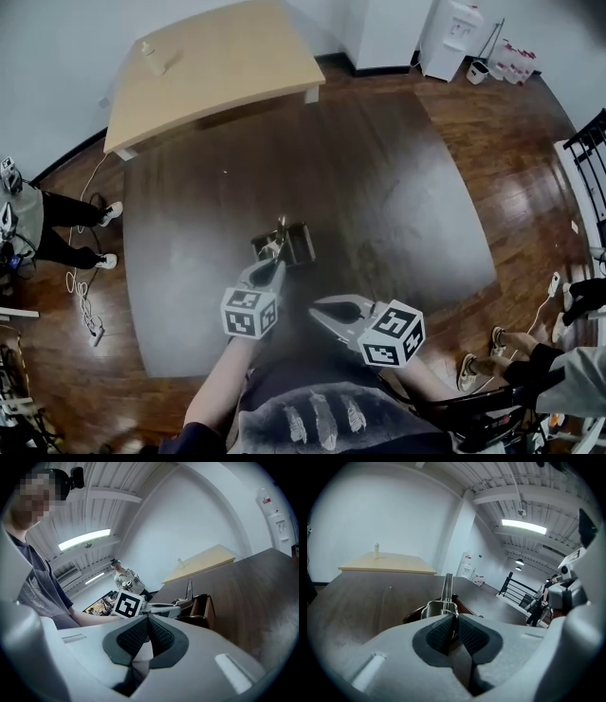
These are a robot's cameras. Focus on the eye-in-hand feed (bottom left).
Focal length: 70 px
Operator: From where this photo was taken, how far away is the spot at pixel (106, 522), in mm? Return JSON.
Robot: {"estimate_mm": 1564}
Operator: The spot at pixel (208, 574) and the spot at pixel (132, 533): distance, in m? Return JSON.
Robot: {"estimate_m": 2.45}
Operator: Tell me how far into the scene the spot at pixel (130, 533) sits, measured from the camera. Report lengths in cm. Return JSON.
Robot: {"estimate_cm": 212}
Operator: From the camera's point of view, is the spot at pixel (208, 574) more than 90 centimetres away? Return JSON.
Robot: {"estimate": false}
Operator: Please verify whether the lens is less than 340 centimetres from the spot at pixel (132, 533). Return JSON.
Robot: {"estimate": true}
